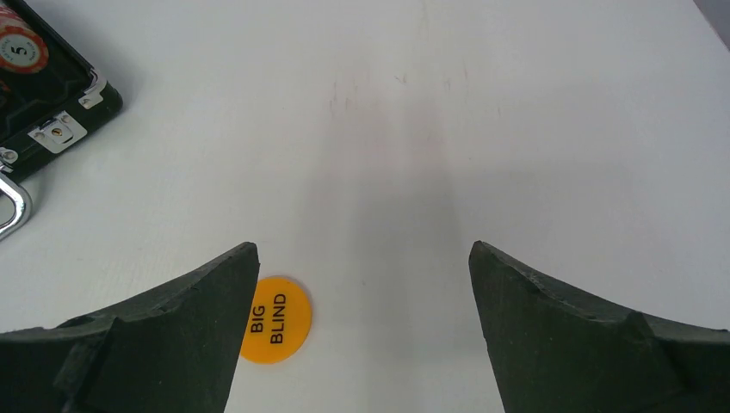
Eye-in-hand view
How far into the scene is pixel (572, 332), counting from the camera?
~7.7 cm.
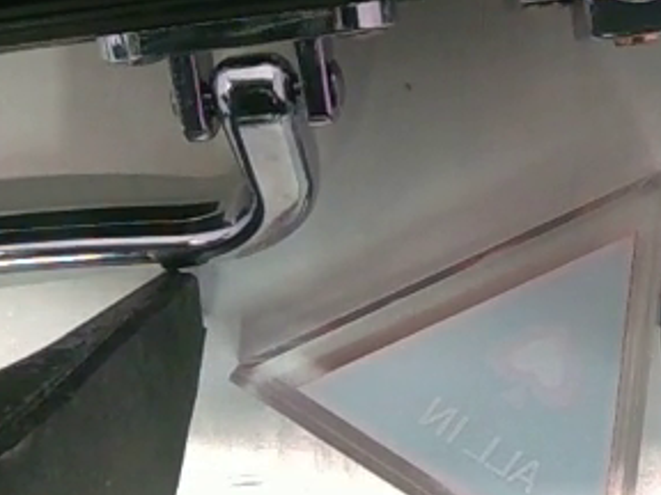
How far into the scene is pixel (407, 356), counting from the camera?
~15.5 cm.
